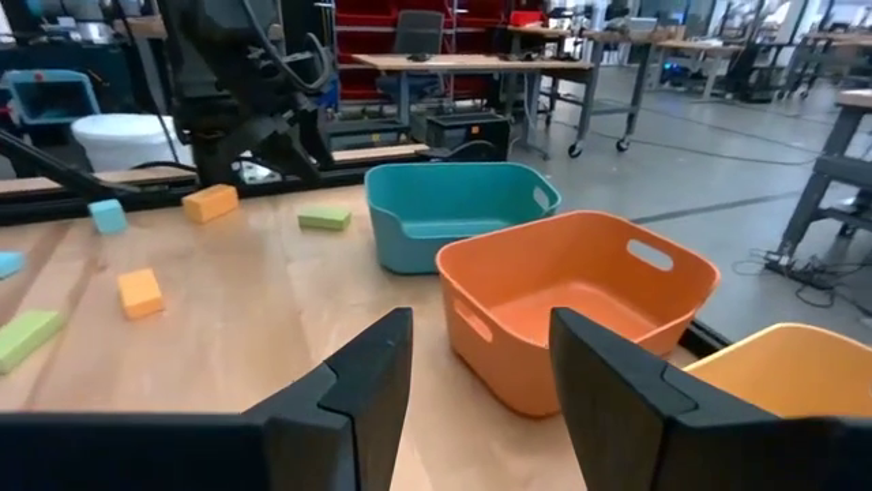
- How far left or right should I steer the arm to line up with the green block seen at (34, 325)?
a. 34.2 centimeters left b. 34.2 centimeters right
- a
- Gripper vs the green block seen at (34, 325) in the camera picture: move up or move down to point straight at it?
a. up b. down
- b
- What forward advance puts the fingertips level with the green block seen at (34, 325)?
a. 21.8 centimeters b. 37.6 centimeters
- a
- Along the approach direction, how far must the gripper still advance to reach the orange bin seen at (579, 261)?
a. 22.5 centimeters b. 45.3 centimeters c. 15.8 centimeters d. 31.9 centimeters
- d
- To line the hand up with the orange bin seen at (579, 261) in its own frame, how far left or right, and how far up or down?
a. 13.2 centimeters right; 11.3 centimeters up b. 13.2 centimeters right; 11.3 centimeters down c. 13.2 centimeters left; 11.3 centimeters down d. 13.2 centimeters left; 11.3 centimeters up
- b
